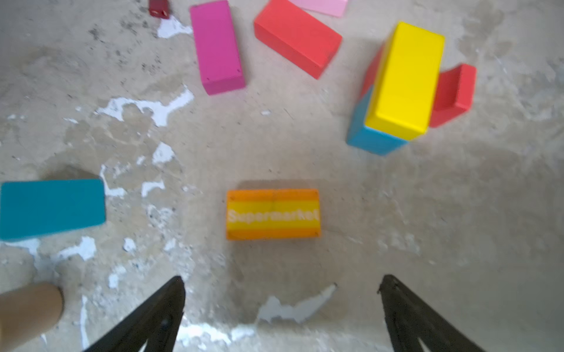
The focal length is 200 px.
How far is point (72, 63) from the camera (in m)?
0.150
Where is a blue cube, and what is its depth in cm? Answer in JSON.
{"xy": [375, 140], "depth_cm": 12.6}
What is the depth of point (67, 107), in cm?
14.4
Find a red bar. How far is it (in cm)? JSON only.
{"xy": [297, 37], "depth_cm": 14.2}
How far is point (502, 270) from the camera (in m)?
0.135
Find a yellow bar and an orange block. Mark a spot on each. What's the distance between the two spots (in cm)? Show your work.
Yellow bar: at (405, 79), depth ≈ 10.7 cm
Orange block: at (273, 214), depth ≈ 12.1 cm
Offset across the image ≈ 10.1 cm
Depth offset = 12.1 - 10.7 = 1.4 cm
Total distance = √(offset across the image² + depth offset²) = √(10.1² + 1.4²) = 10.2 cm
